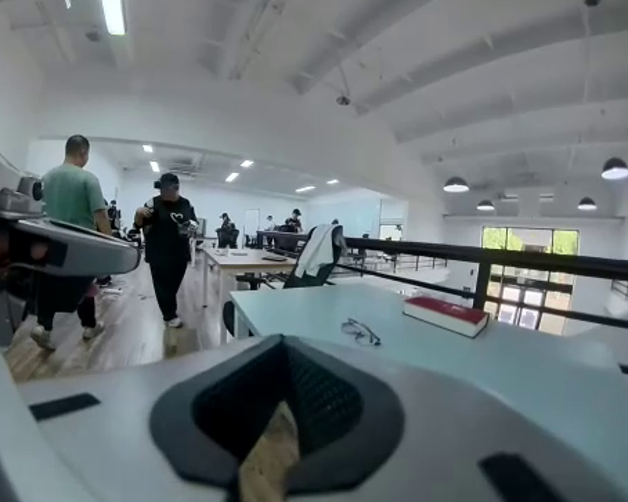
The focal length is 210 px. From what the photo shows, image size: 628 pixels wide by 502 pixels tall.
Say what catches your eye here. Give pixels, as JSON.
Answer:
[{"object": "dark railing", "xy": [549, 257]}, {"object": "glasses", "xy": [361, 332]}]

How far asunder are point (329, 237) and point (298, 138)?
2.605 metres

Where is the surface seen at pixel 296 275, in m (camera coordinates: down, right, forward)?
(0.187, -0.128, 1.547)

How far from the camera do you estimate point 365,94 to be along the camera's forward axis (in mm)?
3251

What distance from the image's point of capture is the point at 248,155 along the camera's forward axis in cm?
287.2

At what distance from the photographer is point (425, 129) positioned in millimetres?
3966

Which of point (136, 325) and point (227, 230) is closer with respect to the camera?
point (136, 325)

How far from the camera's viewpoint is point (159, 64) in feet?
6.161

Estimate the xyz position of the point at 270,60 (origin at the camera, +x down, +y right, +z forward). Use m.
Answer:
(-2.782, -0.567, 2.299)

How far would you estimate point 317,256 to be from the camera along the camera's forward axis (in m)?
1.434

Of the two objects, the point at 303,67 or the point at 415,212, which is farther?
the point at 415,212

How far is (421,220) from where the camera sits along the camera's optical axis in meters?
5.324

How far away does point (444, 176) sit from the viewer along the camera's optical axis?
5.471 metres

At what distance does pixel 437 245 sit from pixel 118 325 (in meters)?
2.950

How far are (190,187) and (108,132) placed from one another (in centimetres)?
258.3

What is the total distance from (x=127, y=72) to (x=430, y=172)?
7.002 meters

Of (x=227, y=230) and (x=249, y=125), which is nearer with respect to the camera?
(x=249, y=125)

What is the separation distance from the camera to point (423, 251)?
1150mm
